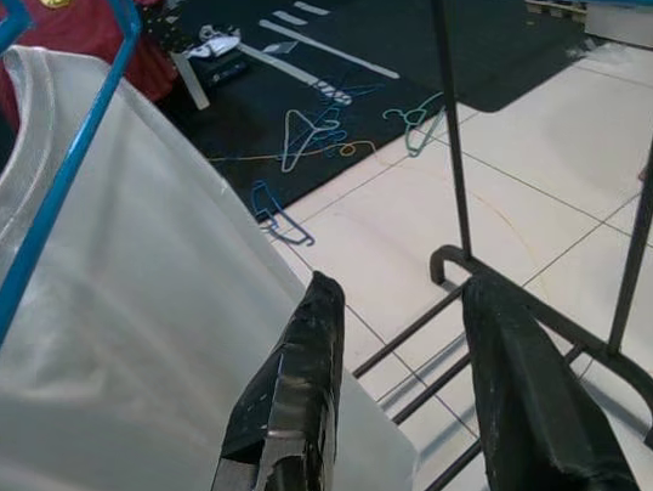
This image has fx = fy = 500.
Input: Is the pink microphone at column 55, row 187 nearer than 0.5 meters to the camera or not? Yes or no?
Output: I don't see any pink microphone in this image.
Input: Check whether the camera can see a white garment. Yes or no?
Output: Yes
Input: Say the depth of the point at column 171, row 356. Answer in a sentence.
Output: The scene depth at the point at column 171, row 356 is 0.279 meters.
